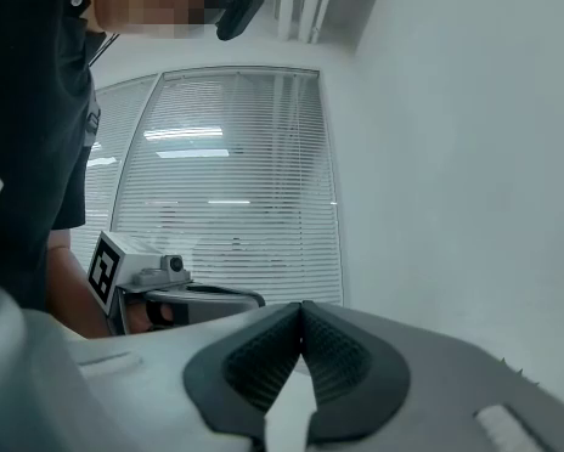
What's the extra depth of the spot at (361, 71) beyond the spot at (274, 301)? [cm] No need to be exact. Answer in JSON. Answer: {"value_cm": 17}
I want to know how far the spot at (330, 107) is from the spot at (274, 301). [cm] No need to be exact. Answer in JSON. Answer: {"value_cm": 103}
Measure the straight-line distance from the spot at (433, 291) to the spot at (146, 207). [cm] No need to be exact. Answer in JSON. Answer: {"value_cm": 123}
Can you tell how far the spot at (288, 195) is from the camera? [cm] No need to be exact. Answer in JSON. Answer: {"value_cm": 81}
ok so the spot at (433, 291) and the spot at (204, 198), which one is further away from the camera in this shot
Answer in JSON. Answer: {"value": "spot at (204, 198)"}
